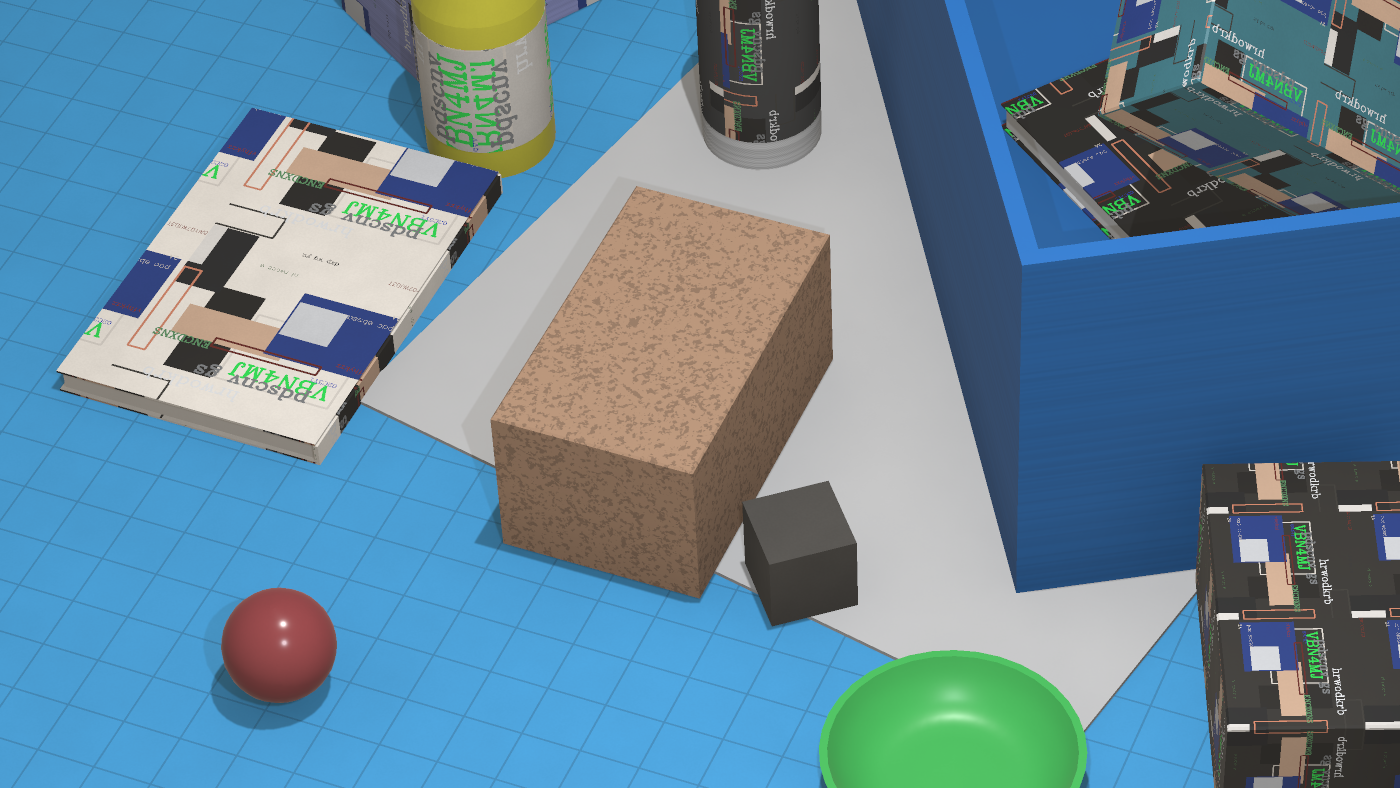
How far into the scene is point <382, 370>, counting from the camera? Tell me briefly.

1.73 meters.

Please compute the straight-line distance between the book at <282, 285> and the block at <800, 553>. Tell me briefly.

Just about 0.28 meters.

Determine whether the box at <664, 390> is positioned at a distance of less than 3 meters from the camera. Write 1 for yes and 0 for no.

1

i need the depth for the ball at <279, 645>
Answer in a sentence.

The ball at <279, 645> sits about 1.58 meters away.

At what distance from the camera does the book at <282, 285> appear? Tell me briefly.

Roughly 1.76 meters.

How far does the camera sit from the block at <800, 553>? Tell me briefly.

1.61 meters or so.

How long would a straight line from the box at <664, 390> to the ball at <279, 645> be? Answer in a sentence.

It comes to 0.17 meters.

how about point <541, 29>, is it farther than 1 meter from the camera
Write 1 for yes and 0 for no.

1

